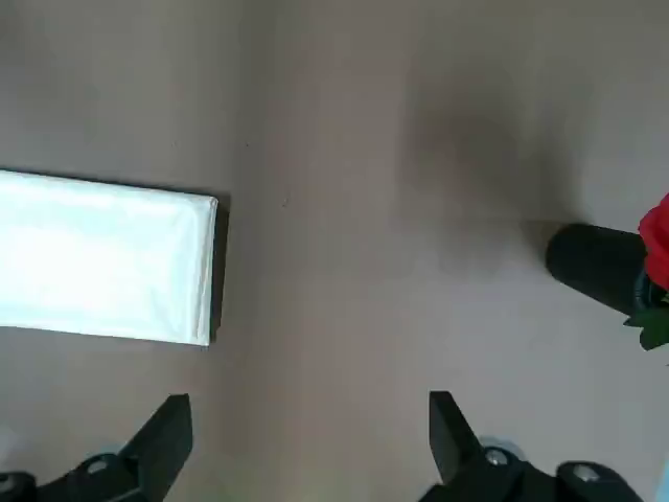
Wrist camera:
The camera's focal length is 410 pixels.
Please estimate how far the spot at pixel (x=509, y=39) lies from the spot at pixel (x=381, y=382).
(a) 54.7cm
(b) 17.5cm
(c) 37.4cm
(d) 25.6cm
a
Let me know the depth of the spot at pixel (x=148, y=94).
(a) 57.2cm
(b) 29.2cm
(c) 112.2cm
a
How far away does the spot at pixel (x=627, y=168) sit from the point where this was shot?
(a) 59.9cm
(b) 33.0cm
(c) 197.7cm
(d) 108.8cm
a
For the spot at pixel (x=381, y=382) and the spot at pixel (x=509, y=39), whose distance to the camera is larger?
(a) the spot at pixel (x=381, y=382)
(b) the spot at pixel (x=509, y=39)
a
Quick check: how far is the spot at pixel (x=148, y=94) from the spot at pixel (x=606, y=124)?
(a) 66.4cm
(b) 97.9cm
(c) 144.4cm
a
